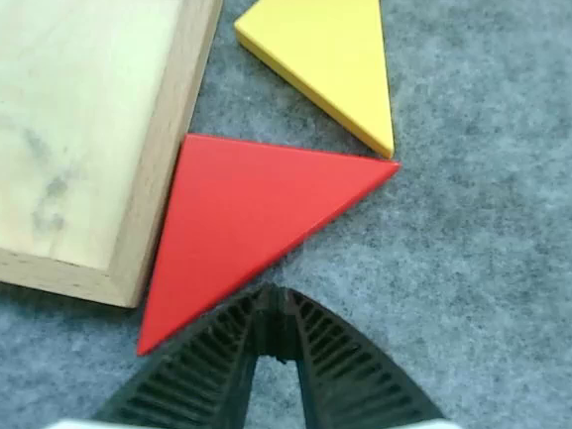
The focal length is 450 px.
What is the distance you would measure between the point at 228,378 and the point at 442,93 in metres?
0.118

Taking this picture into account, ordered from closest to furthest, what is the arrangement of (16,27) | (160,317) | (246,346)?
(246,346) < (160,317) < (16,27)

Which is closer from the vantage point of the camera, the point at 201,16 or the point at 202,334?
the point at 202,334

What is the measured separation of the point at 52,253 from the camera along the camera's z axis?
0.440 ft

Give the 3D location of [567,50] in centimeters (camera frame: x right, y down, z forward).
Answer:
(10.1, -5.9, 15.6)

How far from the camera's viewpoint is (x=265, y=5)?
0.151 m

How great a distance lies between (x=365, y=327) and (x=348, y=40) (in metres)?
0.094

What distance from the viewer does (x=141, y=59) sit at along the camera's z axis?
0.492ft

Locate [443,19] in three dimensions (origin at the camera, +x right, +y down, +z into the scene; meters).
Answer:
(0.057, -0.071, 0.159)

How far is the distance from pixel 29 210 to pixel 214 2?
0.091 metres

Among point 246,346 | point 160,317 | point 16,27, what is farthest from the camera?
point 16,27

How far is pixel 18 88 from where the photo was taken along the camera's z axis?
0.481ft

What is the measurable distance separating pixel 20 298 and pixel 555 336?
0.538ft

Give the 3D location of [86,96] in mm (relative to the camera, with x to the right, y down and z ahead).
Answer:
(-63, -37, 145)

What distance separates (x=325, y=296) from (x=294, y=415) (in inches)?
1.39

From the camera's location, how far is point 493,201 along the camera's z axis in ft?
0.473

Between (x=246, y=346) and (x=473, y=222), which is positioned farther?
(x=473, y=222)

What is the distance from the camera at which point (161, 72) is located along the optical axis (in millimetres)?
151

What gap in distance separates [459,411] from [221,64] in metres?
0.135

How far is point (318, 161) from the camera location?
13.8cm

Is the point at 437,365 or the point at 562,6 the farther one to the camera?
the point at 562,6

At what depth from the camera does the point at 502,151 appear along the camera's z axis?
0.486 feet

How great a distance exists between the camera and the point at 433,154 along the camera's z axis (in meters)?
0.148
